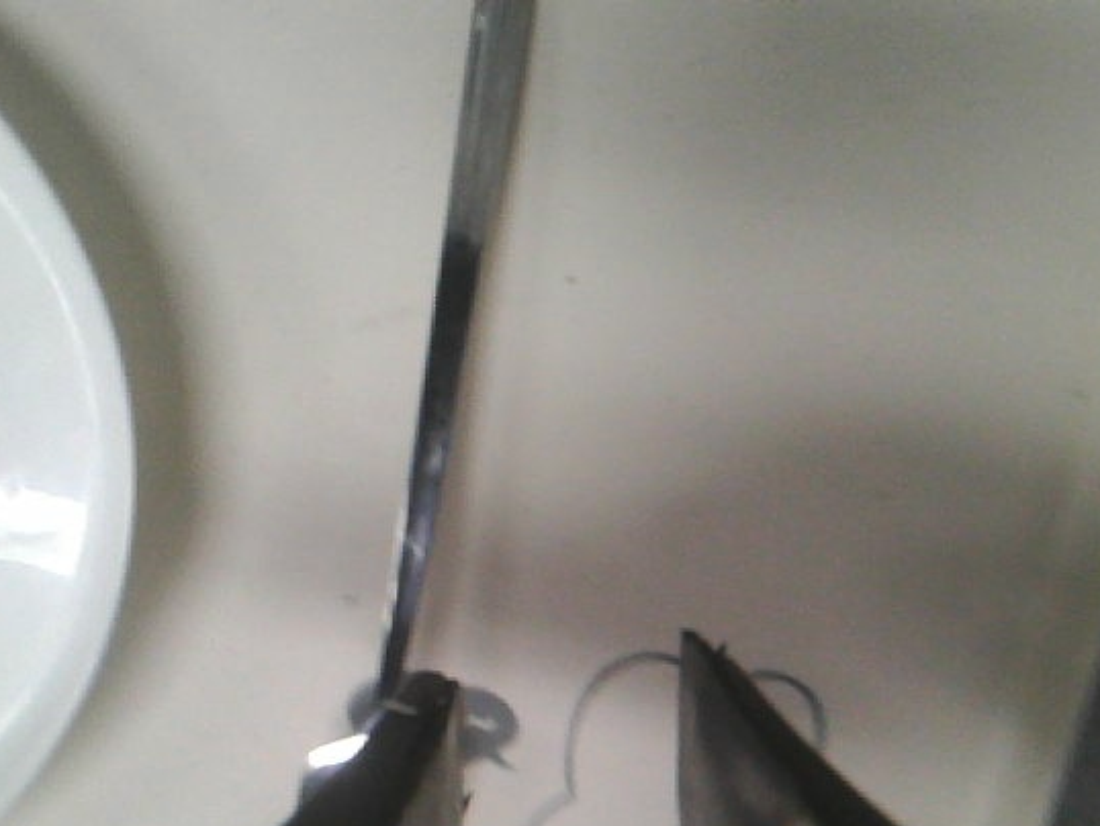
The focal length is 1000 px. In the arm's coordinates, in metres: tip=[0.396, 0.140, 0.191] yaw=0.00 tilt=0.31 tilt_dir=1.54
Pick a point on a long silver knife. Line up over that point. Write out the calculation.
Long silver knife: at (471, 203)
Spot straight below the gripper: (576, 624)
Error right in the picture ≈ -0.017 m
Error up in the picture ≈ 0.075 m
Picture right, in the arm's axes = (cos(yaw), sin(yaw)) = (cos(0.00), sin(0.00)) = (1.000, 0.000)
Picture up, in the arm's axes = (-sin(yaw), cos(yaw)) = (0.000, 1.000)
Move = error right × picture right + error up × picture up = -0.017 × (1.000, 0.000) + 0.075 × (0.000, 1.000) = (-0.017, 0.075) m
Target = tip + move = (0.396, 0.140) + (-0.017, 0.075) = (0.379, 0.215) m
Distance to move = √((-0.017)² + 0.075²) = 0.077 m
Lined up before moving (within 0.02 m)? 0.077 ≥ 0.02, so no
